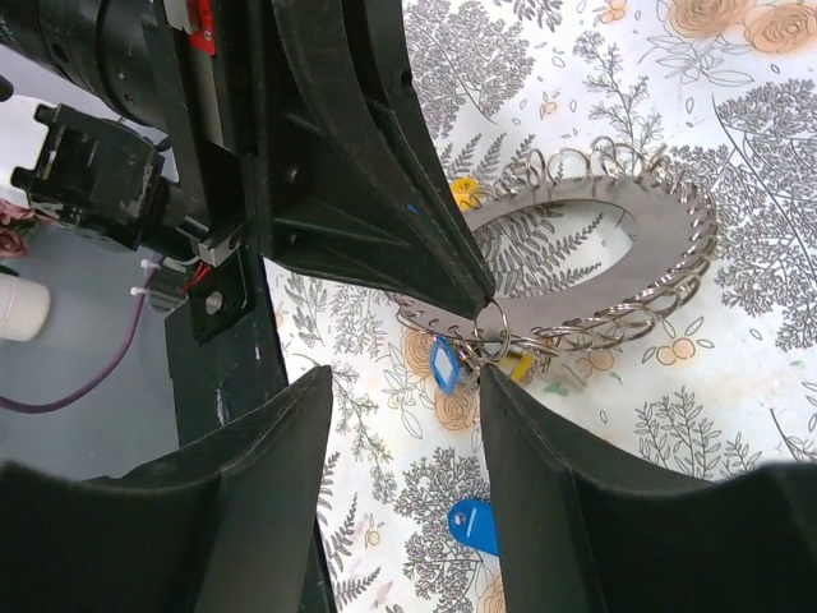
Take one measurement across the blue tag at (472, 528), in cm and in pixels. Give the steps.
Physical size ≈ 2.3 cm
Edge pixels: (468, 499), (475, 548)
Apparent size = √((475 - 468)² + (548 - 499)²) = 49 px
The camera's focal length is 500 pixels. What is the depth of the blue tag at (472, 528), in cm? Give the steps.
Depth = focal length × physical size / apparent size = 500 × 2.3 / 49 = 23.5 cm
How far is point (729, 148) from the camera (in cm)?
23.9
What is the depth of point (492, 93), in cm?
32.8
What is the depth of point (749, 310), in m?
0.22
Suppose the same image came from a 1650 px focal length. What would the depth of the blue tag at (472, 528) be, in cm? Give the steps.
Depth = focal length × physical size / apparent size = 1650 × 2.3 / 49 = 77.4 cm
